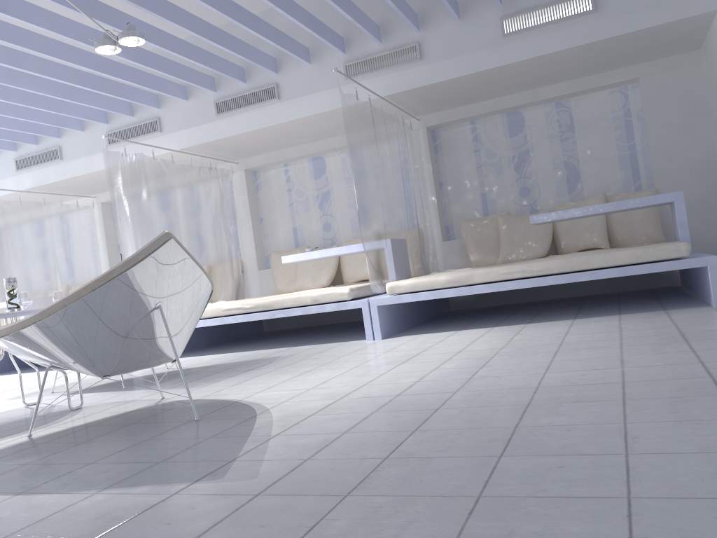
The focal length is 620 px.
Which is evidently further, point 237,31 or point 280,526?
point 237,31

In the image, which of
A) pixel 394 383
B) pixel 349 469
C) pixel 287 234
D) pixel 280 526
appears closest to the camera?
pixel 280 526

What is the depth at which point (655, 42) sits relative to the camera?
499 centimetres

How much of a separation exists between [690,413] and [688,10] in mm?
3985

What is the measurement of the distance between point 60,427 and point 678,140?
5266 mm

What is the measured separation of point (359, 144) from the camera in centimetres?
475

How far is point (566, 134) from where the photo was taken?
600 centimetres

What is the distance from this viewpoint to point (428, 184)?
6340mm

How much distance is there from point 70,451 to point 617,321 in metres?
2.93

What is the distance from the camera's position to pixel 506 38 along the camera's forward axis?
16.4 feet

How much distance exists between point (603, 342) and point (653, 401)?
122cm

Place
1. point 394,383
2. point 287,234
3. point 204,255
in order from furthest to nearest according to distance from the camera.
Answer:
point 287,234 → point 204,255 → point 394,383

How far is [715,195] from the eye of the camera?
17.6 feet

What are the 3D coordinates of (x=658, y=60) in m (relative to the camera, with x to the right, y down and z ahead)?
(2.65, -1.84, 5.49)

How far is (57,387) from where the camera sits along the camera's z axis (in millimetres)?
4304

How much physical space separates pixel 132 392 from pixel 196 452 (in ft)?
5.82

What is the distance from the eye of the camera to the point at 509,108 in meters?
6.03

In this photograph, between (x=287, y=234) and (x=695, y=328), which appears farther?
(x=287, y=234)

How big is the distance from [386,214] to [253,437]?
10.9 feet

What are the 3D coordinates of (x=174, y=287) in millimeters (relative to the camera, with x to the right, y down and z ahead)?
(-759, 77, 2565)

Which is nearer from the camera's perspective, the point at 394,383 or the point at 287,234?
the point at 394,383

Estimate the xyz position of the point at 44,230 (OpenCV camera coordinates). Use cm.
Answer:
(-368, -45, 727)

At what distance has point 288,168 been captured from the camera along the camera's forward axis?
718 cm
